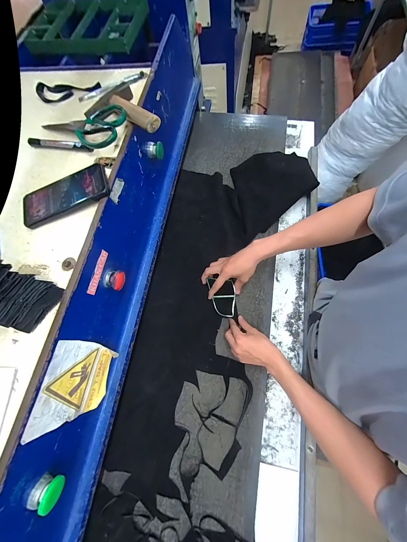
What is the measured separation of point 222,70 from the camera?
118.0cm

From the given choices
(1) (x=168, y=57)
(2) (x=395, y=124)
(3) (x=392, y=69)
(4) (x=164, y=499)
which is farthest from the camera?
(2) (x=395, y=124)

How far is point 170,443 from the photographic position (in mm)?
469

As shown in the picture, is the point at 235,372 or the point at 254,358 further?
the point at 235,372

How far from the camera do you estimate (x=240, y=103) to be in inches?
84.18

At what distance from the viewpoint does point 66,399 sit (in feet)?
1.045

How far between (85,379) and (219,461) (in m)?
0.357

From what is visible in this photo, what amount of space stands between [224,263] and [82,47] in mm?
645

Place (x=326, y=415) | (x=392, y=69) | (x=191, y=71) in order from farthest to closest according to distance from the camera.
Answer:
1. (x=392, y=69)
2. (x=191, y=71)
3. (x=326, y=415)

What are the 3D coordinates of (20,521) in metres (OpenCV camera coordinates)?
(-0.248, 0.340, 0.271)

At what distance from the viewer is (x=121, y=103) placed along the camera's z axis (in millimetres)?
384

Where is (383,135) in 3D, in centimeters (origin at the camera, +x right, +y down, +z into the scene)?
(104.0, -78.6, 115.6)

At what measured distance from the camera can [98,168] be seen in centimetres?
35.2

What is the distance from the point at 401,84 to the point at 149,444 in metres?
1.708

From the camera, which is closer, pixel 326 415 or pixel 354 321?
pixel 354 321

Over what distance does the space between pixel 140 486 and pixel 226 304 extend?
1.477 ft

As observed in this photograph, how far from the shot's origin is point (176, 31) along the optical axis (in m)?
0.537

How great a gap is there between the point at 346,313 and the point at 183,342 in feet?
1.218

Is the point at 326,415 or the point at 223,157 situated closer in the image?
the point at 326,415

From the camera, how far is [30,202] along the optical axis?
1.176ft

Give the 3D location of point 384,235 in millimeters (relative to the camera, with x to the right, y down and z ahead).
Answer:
(291, -57, 322)

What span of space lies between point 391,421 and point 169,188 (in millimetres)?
639

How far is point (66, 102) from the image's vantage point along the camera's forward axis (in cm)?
44.9
